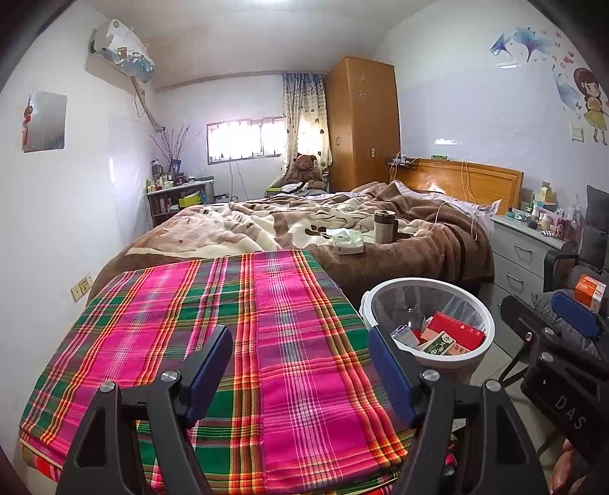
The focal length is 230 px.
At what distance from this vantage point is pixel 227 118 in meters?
2.305

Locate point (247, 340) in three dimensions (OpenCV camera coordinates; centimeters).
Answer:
(-7.7, 10.4, 31.5)

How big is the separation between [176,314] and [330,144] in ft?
8.913

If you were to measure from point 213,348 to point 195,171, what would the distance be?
2.940 metres

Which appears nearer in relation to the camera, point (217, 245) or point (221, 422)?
point (221, 422)

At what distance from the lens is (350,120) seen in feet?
6.225

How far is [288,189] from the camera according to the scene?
97.09 inches

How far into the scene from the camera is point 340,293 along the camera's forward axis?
42.7cm

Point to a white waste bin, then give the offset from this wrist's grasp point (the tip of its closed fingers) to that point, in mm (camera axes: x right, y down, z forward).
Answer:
(489, 323), offset (311, 58, 159)

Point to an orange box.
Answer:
(590, 291)

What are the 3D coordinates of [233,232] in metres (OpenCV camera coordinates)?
(-0.312, -0.157, 1.031)

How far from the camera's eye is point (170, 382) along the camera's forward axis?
0.068m

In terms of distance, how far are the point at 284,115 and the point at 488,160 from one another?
2.236 m

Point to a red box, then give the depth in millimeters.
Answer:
(456, 330), 323 millimeters

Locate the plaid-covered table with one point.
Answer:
(227, 323)

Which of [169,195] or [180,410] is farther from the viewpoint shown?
[169,195]

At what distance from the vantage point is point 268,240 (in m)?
0.854

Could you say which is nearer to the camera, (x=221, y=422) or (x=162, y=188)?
(x=221, y=422)

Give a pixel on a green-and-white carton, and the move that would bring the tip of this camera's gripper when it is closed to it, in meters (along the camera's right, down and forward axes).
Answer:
(437, 342), offset (0.201, 0.077, 0.165)

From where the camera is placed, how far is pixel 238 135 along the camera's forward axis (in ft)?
8.000

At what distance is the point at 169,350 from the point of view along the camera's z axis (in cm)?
28.9

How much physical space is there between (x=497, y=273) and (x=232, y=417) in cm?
113.7
